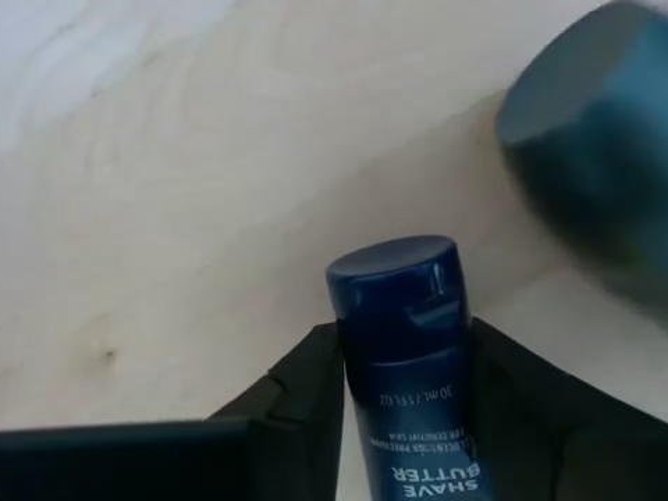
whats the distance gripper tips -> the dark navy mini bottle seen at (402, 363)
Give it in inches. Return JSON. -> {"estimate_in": 1.0}
